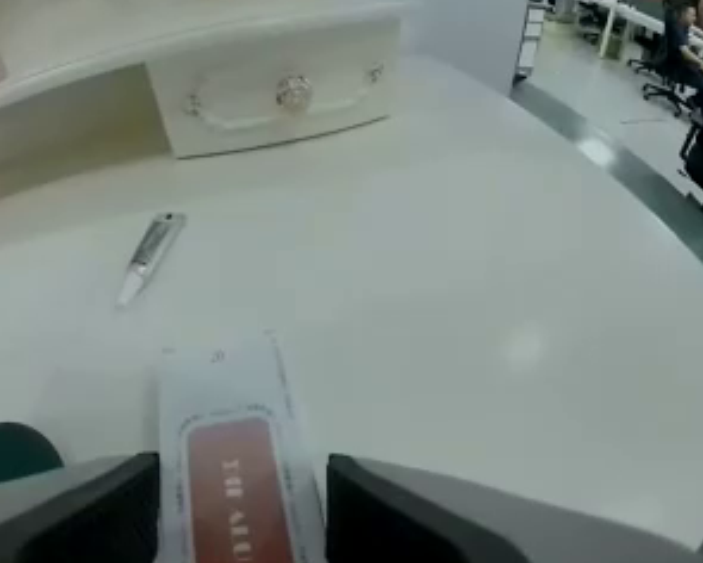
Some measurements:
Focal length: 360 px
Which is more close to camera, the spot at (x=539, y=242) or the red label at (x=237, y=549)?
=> the red label at (x=237, y=549)
